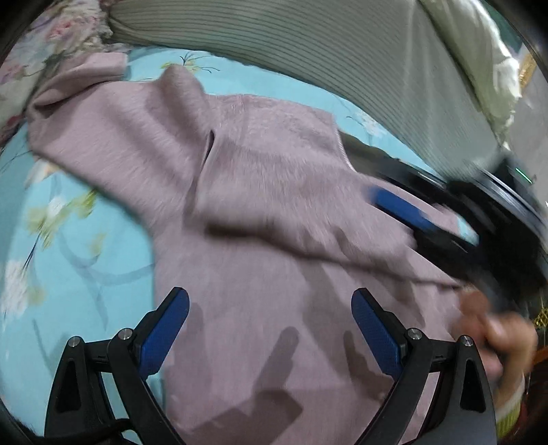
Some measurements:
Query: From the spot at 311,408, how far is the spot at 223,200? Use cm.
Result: Just about 16.7 cm.
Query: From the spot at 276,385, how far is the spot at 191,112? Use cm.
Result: Just about 23.4 cm.
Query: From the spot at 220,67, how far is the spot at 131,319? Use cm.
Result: Just about 36.0 cm.
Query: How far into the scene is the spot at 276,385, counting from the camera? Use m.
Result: I'd say 0.107 m.
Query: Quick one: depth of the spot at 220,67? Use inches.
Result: I'd say 10.4 in.
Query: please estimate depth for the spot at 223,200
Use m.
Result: Around 0.145 m.
